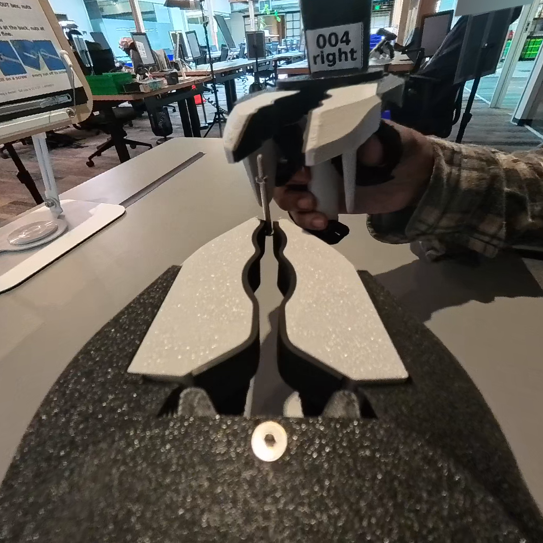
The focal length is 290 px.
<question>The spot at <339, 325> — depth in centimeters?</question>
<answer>approx. 7.8 cm</answer>
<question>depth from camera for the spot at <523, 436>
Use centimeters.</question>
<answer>approx. 20.1 cm</answer>
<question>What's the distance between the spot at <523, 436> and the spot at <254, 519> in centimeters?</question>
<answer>approx. 24.0 cm</answer>
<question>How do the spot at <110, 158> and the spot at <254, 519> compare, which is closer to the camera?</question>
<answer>the spot at <254, 519></answer>
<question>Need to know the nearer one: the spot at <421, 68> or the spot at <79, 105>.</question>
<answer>the spot at <79, 105></answer>
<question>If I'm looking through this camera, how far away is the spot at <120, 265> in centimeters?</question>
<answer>approx. 37.0 cm</answer>
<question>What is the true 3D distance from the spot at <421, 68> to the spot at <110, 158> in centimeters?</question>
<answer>approx. 304.9 cm</answer>
